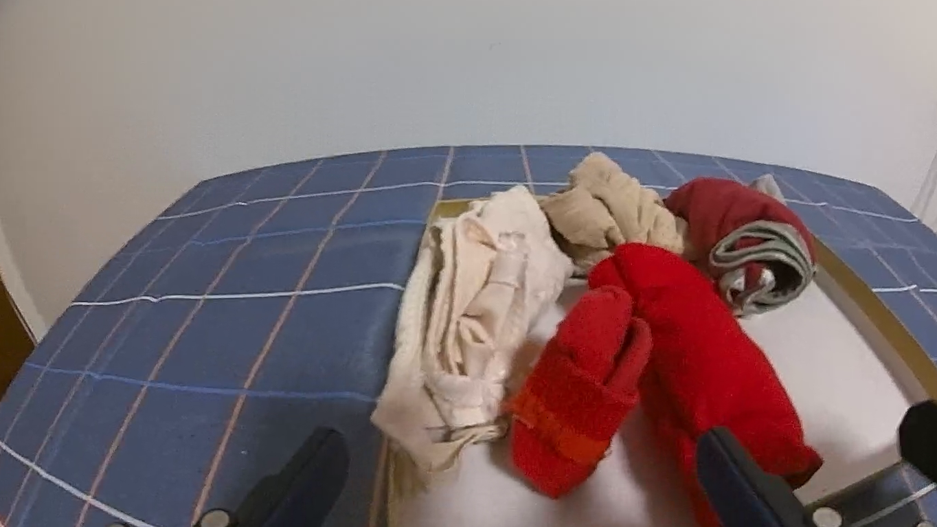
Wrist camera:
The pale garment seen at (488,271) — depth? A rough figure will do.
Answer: 18 centimetres
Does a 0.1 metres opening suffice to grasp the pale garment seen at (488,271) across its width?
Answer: yes
